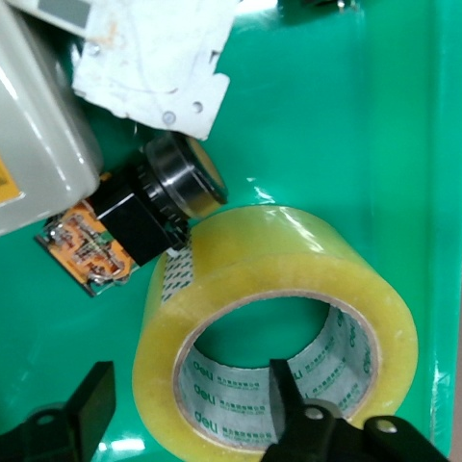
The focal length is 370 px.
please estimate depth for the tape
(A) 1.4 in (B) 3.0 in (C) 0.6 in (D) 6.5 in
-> D
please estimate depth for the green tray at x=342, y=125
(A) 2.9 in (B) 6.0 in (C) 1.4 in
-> B
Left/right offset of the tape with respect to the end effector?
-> Right by 0.2 in.
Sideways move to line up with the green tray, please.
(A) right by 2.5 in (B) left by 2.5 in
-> A
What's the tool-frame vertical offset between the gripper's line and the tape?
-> Down by 0.6 in.
